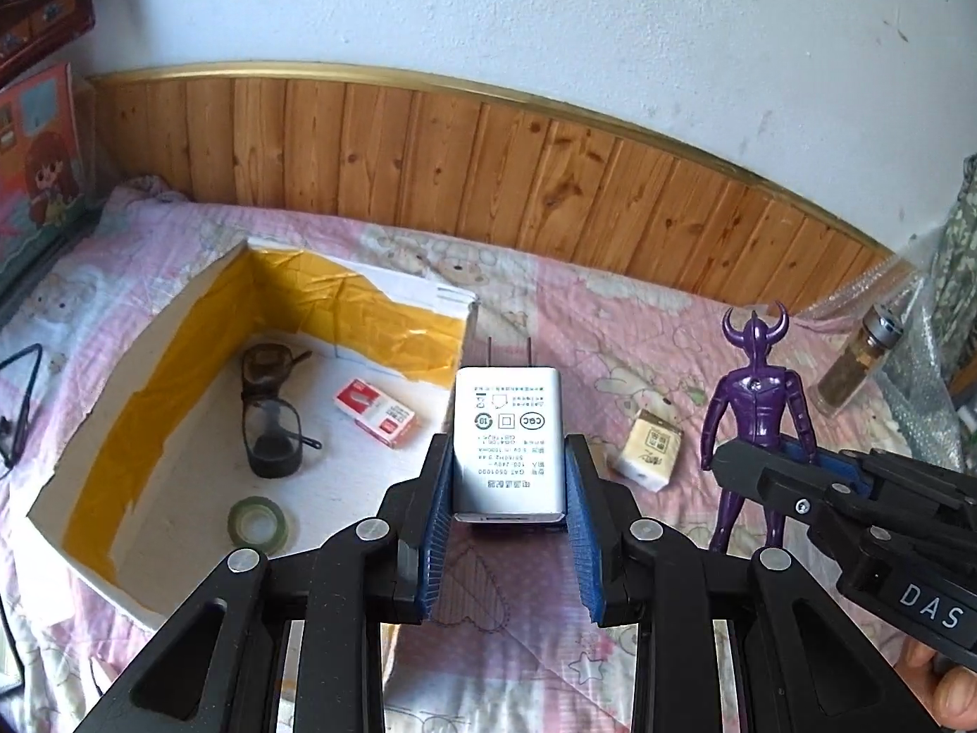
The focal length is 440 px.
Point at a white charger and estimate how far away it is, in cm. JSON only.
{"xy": [508, 439], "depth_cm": 11.3}
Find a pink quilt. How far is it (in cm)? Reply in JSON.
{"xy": [568, 657], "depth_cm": 25.5}
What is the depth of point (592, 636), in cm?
27.0
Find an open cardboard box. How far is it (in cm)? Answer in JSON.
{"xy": [153, 354], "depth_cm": 24.5}
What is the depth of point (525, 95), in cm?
50.0
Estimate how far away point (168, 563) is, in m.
0.22
